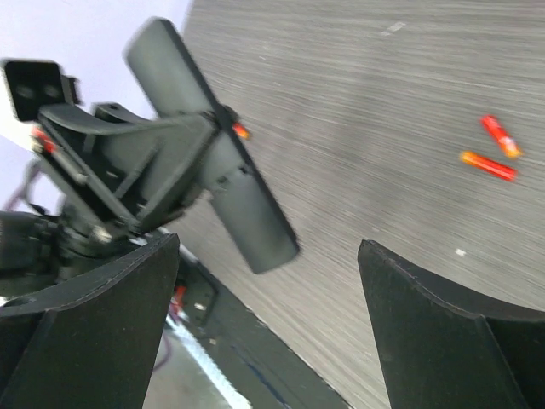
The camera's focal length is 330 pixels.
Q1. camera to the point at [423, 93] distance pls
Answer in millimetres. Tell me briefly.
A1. Approximately 322 millimetres.

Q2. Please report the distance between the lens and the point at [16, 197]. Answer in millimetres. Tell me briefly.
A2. About 589 millimetres.

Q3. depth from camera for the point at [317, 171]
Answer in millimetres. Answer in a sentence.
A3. I'd estimate 392 millimetres.

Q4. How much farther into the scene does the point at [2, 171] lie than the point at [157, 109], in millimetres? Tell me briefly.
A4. Roughly 364 millimetres farther from the camera.

